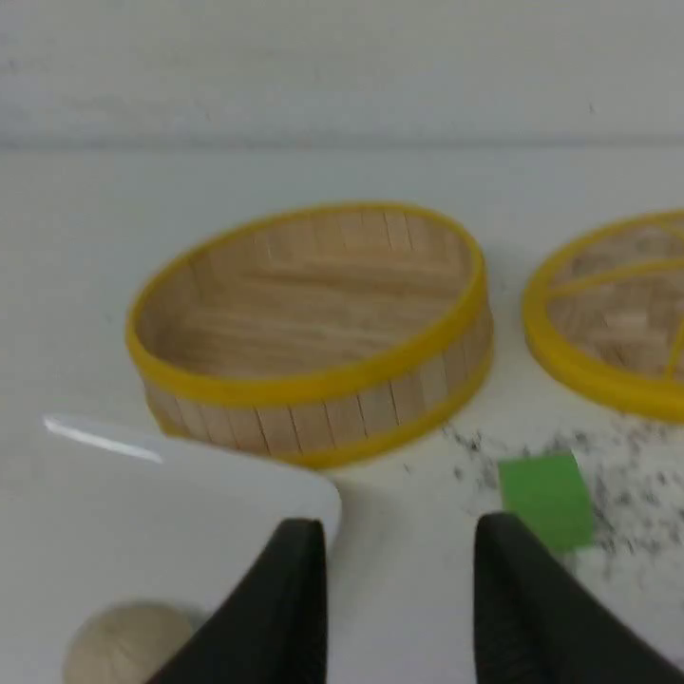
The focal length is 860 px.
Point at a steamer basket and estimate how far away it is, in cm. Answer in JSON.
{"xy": [313, 333], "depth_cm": 54.5}
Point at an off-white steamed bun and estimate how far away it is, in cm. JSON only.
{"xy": [124, 640], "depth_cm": 34.2}
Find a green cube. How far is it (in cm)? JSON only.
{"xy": [545, 500], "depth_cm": 38.1}
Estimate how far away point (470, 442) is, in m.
0.471
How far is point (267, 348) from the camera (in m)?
0.541
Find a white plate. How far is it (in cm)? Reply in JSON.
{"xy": [113, 522], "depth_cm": 46.0}
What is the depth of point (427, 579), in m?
0.397
